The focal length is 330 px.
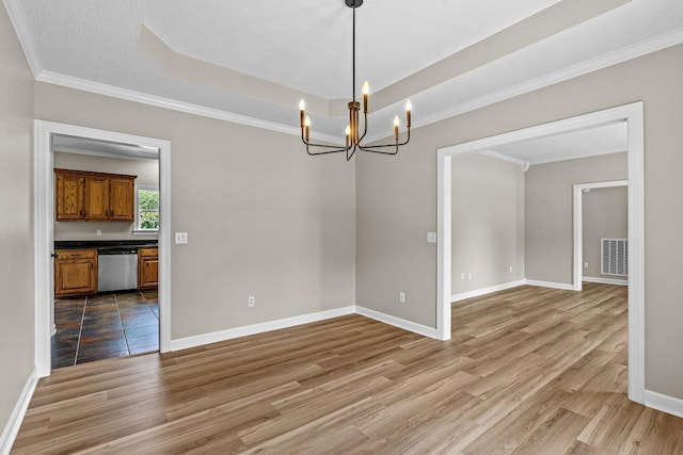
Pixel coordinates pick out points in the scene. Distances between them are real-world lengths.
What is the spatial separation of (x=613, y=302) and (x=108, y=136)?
24.6 feet

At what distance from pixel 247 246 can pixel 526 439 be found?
10.3ft

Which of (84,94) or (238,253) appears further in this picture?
(238,253)

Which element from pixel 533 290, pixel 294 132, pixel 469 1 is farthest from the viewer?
pixel 533 290

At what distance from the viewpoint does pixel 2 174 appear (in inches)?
73.7

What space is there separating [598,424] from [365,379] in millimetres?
1619

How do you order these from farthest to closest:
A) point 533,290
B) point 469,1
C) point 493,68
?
point 533,290 > point 493,68 > point 469,1

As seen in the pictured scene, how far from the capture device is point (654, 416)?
2223 millimetres

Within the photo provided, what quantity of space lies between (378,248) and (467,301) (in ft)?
7.53

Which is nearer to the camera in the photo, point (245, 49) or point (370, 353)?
point (245, 49)

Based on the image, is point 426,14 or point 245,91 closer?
point 426,14

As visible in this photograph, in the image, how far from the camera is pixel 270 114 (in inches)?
146

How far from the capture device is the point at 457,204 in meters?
5.76

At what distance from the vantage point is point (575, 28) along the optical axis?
2.14m

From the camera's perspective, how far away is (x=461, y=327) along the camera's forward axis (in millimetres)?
4215

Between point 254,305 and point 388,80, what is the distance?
294cm

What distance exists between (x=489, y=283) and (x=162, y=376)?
18.6ft

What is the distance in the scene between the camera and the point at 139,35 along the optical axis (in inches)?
93.3

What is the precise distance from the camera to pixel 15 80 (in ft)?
6.95

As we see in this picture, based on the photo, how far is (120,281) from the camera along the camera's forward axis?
6.33 metres

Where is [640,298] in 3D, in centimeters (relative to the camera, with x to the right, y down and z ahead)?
(217, 52, 236)

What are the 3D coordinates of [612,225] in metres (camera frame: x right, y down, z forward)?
(5.90, -0.05, 7.11)

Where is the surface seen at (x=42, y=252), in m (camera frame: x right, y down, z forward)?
(-2.54, 0.21, 2.76)
